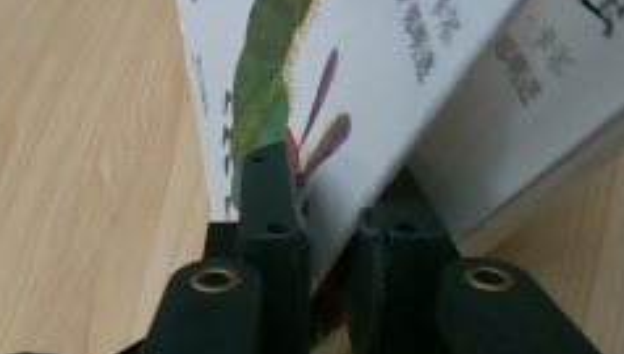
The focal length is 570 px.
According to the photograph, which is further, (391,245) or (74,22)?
(74,22)

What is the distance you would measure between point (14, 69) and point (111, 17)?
2.52 inches

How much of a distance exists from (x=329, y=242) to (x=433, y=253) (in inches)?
0.80

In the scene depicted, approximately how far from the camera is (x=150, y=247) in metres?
0.19

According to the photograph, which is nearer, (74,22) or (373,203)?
(373,203)

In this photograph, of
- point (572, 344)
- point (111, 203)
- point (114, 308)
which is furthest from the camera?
point (111, 203)

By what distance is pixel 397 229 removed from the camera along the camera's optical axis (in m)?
0.08

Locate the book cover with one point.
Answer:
(339, 27)

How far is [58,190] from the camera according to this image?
0.22 meters

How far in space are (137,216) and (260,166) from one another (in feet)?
0.35

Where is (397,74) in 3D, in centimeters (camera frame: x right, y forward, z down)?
(1.2, 8.5, -1.5)

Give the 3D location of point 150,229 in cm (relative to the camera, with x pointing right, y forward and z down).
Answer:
(-5.5, 19.1, 1.8)

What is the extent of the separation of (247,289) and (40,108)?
220mm

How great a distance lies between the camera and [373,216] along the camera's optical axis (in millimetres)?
88

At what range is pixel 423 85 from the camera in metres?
0.08

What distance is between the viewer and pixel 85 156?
225 millimetres

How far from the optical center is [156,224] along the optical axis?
0.19 m

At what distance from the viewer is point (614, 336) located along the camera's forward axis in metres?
0.12
